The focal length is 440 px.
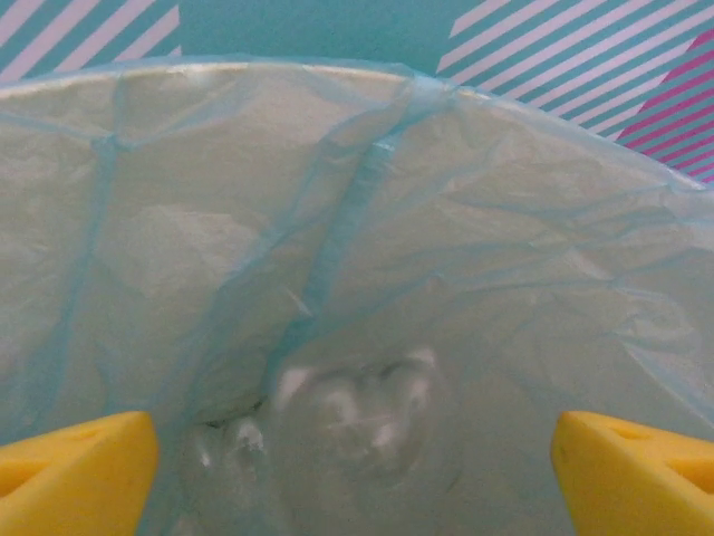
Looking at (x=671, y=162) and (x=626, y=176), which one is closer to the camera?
(x=626, y=176)

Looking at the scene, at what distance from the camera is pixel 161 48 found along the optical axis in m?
0.143

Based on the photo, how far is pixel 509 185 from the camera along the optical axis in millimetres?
133

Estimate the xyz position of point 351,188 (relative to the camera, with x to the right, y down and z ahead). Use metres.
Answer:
(0.000, -0.026, 0.138)

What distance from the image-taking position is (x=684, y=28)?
150mm

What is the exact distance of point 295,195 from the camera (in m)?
0.135

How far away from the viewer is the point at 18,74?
0.479ft

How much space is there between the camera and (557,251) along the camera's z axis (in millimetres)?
141

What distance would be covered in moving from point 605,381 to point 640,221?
5.2 cm

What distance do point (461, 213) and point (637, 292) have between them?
59 millimetres

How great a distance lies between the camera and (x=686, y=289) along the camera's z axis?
0.416 feet

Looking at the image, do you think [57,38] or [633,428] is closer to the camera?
[633,428]

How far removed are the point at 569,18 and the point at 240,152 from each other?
11.8cm

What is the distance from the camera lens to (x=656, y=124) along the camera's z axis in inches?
7.08

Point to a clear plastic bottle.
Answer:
(357, 411)

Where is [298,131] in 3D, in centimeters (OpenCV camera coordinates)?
(-1.5, -3.9, 12.4)

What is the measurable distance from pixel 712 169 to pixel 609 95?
0.078 m

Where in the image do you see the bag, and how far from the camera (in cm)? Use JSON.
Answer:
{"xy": [469, 246], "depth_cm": 14.5}
